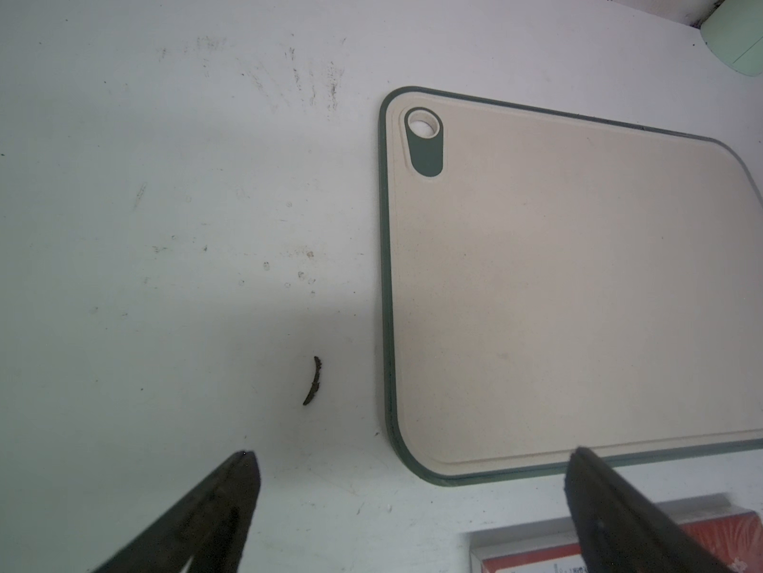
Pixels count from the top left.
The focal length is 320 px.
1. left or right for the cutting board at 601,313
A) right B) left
A
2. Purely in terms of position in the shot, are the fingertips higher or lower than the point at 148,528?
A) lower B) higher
B
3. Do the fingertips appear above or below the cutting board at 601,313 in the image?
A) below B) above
A
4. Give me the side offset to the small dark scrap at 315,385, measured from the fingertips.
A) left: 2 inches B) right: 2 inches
A
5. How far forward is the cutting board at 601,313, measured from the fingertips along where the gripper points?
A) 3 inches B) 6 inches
B
